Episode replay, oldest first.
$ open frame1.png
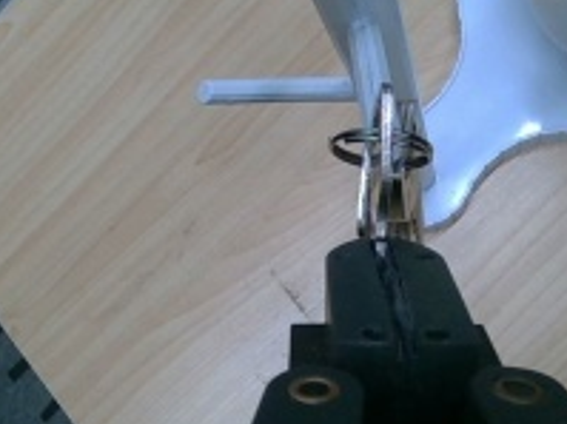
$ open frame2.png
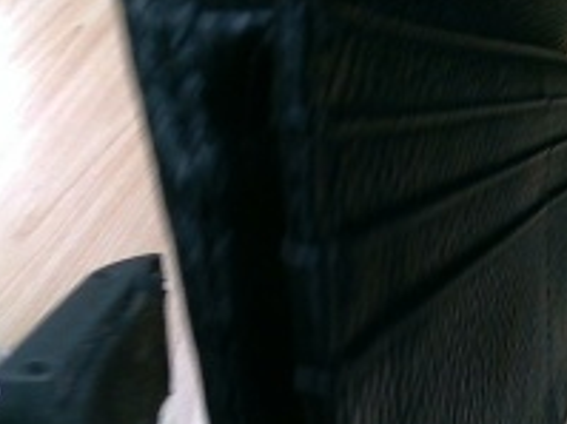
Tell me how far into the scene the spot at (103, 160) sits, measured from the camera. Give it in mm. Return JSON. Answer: {"estimate_mm": 320}
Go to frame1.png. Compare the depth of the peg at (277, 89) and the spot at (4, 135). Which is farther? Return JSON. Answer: {"estimate": "spot at (4, 135)"}
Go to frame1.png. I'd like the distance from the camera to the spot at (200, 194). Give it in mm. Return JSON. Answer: {"estimate_mm": 368}
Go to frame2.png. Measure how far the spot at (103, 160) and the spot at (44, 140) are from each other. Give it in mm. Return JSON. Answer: {"estimate_mm": 35}
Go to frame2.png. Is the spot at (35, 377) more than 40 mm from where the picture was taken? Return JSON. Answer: {"estimate": true}
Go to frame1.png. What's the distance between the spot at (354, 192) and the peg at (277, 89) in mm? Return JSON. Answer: {"estimate_mm": 155}
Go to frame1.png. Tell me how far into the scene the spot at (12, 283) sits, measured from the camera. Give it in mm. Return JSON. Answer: {"estimate_mm": 393}
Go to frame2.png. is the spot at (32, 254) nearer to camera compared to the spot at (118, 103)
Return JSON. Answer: {"estimate": true}
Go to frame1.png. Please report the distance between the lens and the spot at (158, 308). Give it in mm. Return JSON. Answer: {"estimate_mm": 362}
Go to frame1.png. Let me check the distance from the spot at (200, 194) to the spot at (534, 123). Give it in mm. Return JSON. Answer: {"estimate_mm": 188}
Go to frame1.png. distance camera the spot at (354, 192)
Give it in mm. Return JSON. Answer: {"estimate_mm": 342}
